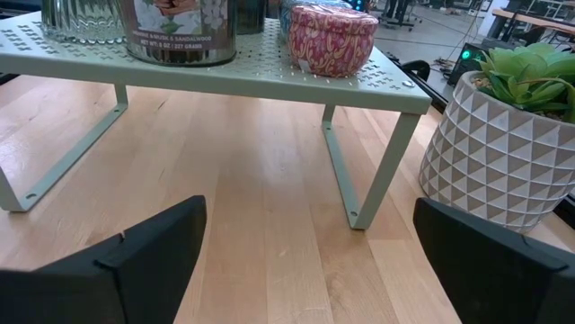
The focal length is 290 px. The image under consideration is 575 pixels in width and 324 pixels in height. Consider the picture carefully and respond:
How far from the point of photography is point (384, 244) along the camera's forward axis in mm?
263

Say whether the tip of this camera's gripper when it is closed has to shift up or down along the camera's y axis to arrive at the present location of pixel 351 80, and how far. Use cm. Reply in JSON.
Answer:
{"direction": "up", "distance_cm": 7.6}

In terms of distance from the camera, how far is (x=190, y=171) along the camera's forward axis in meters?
0.309

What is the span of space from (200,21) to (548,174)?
0.295m

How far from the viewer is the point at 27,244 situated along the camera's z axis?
0.708ft

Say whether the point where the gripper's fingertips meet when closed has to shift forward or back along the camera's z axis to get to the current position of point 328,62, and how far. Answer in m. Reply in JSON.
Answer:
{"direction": "forward", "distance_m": 0.087}

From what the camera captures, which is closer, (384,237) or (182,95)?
(384,237)

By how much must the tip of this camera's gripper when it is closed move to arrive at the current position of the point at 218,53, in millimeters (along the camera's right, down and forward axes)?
(-56, -90, 82)

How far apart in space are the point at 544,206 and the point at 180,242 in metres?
0.326

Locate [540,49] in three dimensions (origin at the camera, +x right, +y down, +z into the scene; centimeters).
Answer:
(22.8, -10.3, 26.1)

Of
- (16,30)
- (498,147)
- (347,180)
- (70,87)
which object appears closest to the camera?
(16,30)

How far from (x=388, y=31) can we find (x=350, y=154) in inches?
157.31

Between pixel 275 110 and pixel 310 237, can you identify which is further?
pixel 275 110

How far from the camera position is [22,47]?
0.179 meters

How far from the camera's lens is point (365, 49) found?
196mm

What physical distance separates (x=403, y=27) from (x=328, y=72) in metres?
4.548

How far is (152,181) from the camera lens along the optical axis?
0.289 metres

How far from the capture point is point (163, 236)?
0.251 ft

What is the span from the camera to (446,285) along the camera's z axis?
0.294 feet

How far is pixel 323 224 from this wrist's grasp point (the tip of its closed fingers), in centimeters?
17.0

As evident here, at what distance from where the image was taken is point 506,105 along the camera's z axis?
240 millimetres

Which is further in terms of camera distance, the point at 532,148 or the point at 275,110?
the point at 275,110

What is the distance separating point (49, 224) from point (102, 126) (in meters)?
0.158

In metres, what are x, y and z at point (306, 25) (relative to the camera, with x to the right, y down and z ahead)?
(0.012, -0.090, 0.190)

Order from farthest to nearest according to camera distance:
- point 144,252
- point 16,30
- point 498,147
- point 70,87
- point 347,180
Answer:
point 70,87, point 347,180, point 498,147, point 16,30, point 144,252

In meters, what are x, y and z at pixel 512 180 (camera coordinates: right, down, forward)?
(0.197, 0.015, 0.252)

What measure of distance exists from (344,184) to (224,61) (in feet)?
0.618
